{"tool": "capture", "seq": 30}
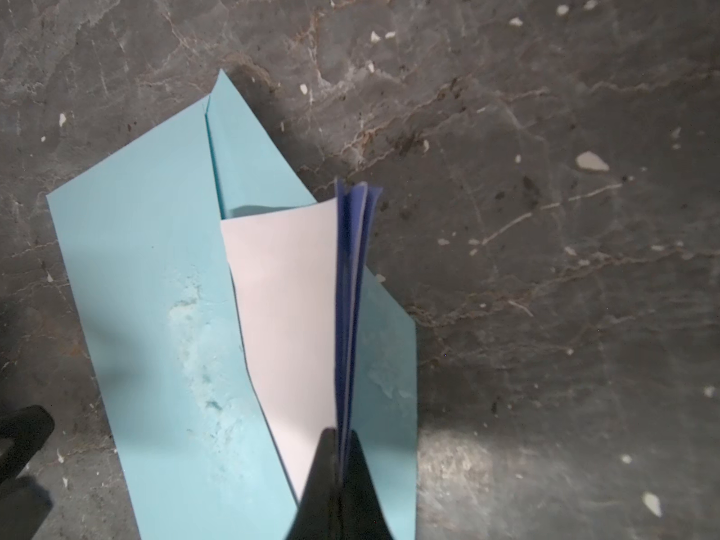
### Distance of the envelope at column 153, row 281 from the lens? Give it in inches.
5.4 inches

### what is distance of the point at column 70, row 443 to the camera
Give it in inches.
6.1 inches

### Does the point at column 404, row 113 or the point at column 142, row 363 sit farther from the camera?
The point at column 142, row 363

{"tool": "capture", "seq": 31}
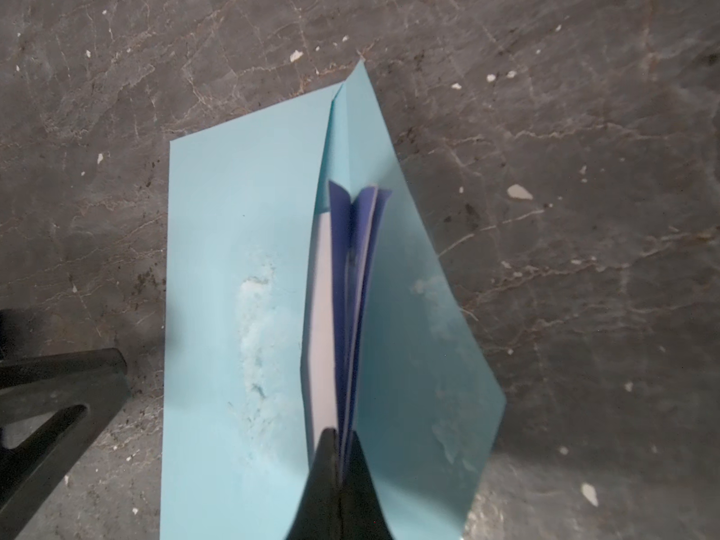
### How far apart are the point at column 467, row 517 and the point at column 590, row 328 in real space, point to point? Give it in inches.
3.2 inches

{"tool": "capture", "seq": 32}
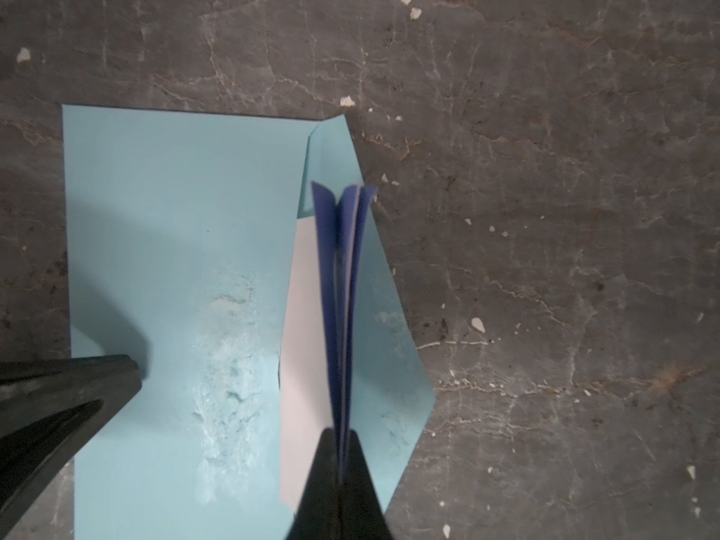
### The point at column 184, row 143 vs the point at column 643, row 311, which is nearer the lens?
The point at column 184, row 143

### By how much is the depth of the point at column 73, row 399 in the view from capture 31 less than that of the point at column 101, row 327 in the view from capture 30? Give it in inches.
1.2 inches

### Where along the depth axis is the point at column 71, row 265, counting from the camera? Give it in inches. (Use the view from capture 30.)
5.9 inches

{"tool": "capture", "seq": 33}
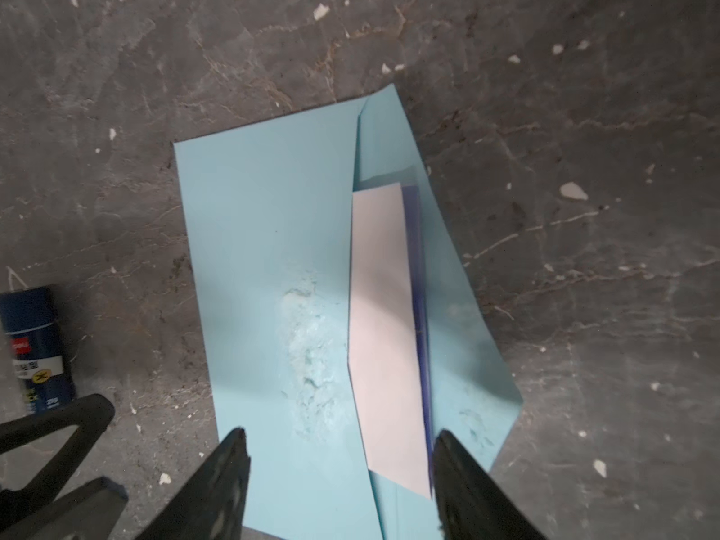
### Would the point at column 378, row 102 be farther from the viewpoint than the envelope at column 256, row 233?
No

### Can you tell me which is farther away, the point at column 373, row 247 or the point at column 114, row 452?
The point at column 114, row 452

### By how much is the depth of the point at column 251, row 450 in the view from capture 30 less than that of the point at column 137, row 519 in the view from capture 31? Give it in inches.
1.0 inches

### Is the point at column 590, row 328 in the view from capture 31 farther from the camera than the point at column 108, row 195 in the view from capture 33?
No

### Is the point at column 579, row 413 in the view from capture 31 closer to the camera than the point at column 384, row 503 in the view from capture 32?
Yes

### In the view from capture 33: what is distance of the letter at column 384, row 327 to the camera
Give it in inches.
5.5 inches

